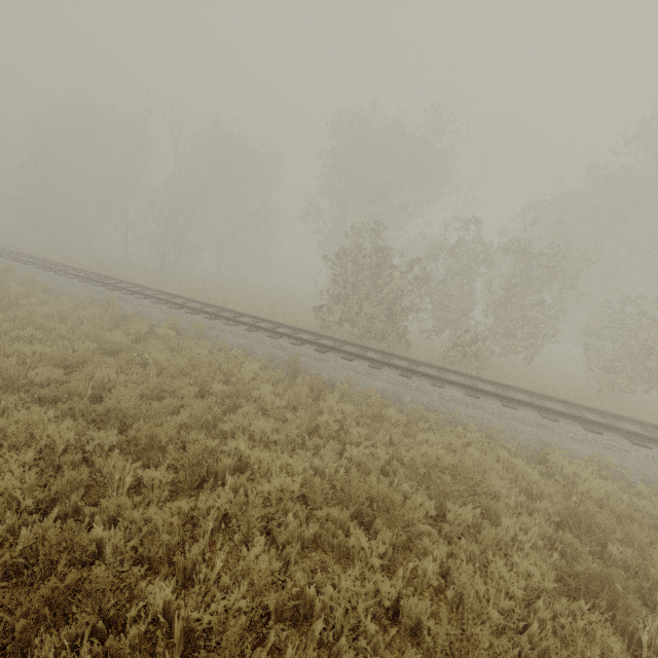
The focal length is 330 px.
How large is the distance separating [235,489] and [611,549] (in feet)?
18.5

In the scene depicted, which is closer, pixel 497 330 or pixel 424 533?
pixel 424 533

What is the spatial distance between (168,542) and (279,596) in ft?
4.50

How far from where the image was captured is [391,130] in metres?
25.5

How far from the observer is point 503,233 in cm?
2369

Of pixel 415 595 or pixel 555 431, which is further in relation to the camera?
pixel 555 431

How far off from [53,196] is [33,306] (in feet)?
112

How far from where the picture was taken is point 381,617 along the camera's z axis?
3.52 metres

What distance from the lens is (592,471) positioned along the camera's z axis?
6469mm

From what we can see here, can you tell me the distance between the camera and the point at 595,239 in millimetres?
21609

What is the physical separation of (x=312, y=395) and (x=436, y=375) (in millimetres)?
4401

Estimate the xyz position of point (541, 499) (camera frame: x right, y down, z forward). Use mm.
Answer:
(3532, 2830, 5473)

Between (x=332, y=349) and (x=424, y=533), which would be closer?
(x=424, y=533)

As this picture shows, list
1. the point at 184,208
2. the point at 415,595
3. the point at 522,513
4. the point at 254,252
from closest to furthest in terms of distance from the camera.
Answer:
the point at 415,595 → the point at 522,513 → the point at 184,208 → the point at 254,252

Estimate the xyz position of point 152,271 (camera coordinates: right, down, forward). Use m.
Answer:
(-15.34, -4.96, 28.62)

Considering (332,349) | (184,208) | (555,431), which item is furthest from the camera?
(184,208)

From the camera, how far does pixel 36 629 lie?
2600 mm

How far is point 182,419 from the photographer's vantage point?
5941 millimetres

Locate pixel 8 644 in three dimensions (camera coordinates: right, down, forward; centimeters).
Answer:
(-240, 236, 247)

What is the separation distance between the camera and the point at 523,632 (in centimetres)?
363
